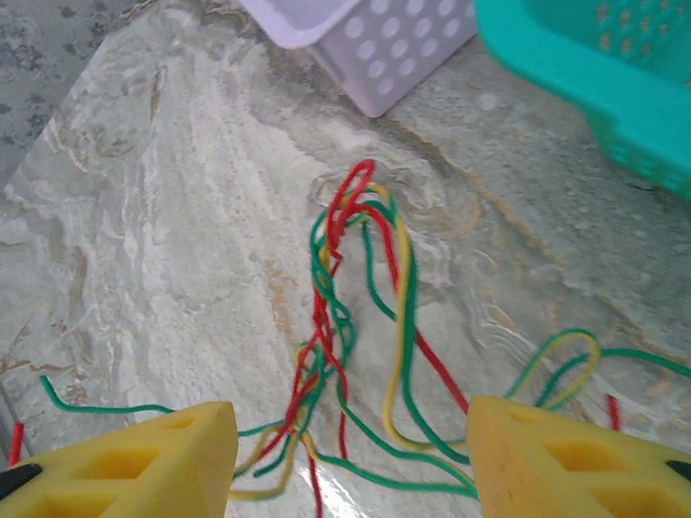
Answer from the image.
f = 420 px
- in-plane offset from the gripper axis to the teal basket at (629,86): 6.5 cm to the right and 6.7 cm up
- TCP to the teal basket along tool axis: 3.5 cm
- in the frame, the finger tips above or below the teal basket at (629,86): below
